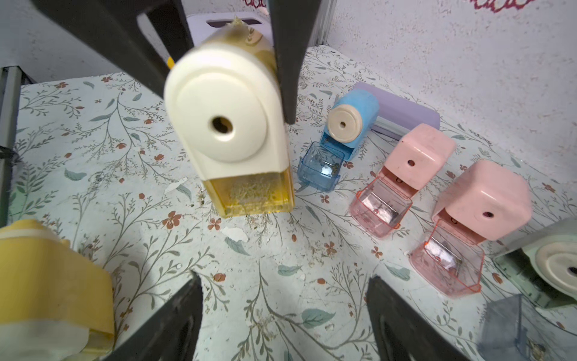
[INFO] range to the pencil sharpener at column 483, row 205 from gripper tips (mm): 235
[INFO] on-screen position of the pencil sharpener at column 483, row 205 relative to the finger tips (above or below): above
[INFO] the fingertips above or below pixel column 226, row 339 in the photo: above
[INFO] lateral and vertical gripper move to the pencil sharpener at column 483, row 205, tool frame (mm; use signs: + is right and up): 204, -30
